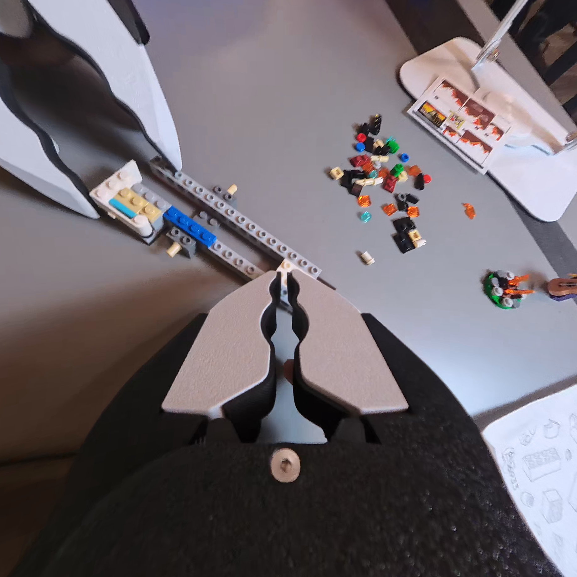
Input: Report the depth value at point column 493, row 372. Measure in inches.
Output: Around 7.4in.
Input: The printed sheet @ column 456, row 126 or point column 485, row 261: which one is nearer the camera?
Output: point column 485, row 261
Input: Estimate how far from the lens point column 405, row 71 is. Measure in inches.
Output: I'd say 10.6in.
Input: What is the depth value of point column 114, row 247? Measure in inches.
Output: Point column 114, row 247 sits about 5.9in away.
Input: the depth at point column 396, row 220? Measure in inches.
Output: Looks like 8.1in.
